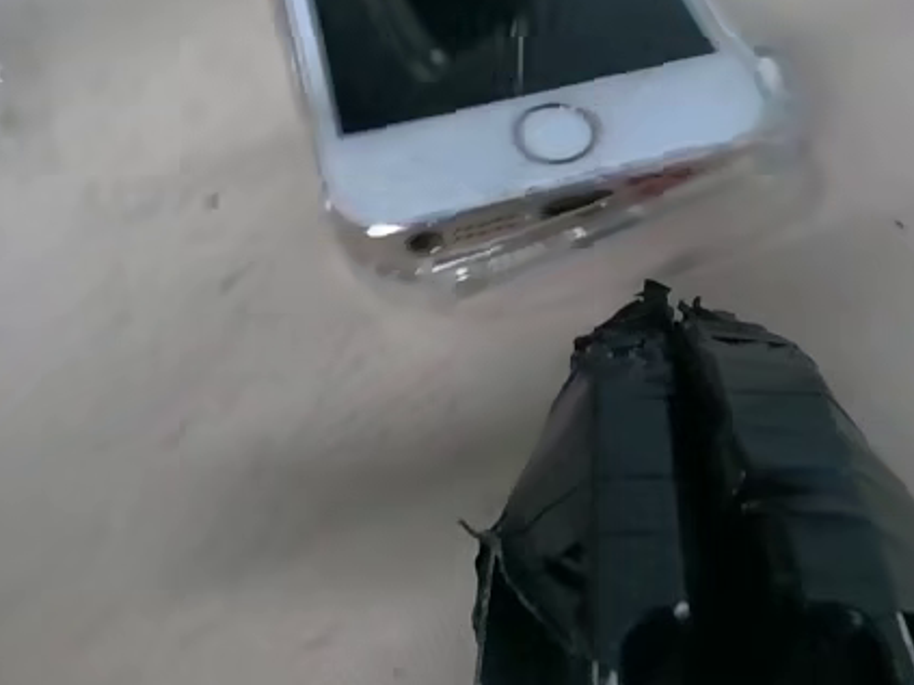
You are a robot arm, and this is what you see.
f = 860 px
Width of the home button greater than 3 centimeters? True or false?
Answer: False
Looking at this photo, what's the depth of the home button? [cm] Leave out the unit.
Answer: 12.2
